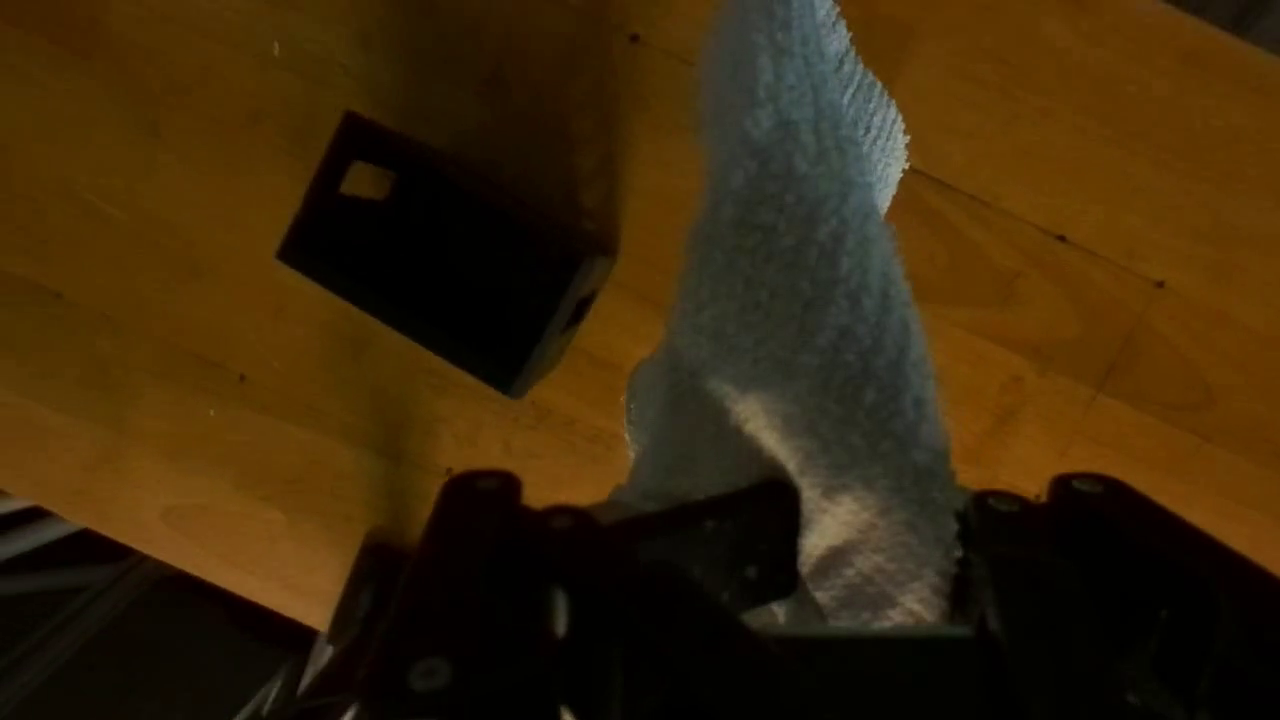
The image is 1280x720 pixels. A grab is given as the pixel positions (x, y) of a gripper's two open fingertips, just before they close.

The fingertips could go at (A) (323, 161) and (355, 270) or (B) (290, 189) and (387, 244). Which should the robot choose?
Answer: B

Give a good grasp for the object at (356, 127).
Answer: [[481, 335], [549, 212]]

